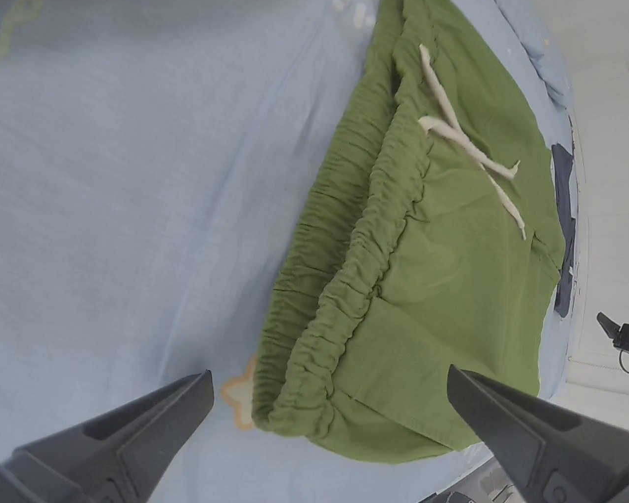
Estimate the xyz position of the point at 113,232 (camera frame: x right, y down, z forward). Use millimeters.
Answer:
(-74, -6, 81)

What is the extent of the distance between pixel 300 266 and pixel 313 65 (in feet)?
0.352

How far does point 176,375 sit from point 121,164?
0.083 meters

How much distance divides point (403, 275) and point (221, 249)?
8.3 centimetres

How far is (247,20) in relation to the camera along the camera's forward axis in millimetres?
101

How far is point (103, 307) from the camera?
0.254ft

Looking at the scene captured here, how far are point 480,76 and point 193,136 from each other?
8.54 inches

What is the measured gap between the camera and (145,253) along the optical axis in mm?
86

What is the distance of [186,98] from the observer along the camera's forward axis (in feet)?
0.302

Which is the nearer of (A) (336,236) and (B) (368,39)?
(A) (336,236)

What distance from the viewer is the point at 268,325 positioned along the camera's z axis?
0.342 feet

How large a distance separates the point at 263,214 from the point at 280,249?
1.7cm

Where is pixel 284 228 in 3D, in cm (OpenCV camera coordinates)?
(-1.4, -1.0, 11.6)

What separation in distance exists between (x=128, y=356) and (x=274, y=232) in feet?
0.256

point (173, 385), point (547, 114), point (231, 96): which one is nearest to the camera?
point (173, 385)

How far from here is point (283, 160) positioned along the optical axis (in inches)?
4.52

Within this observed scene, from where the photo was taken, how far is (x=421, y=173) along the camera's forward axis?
4.80 inches

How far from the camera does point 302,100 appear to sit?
11.8 centimetres

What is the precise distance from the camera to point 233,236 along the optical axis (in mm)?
104

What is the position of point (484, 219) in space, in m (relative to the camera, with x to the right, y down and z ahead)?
(0.114, -0.022, 0.151)

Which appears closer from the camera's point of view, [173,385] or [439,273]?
[173,385]

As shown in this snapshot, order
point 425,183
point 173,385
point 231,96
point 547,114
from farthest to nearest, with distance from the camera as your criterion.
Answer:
point 547,114 → point 425,183 → point 231,96 → point 173,385

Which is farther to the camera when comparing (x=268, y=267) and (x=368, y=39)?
(x=368, y=39)
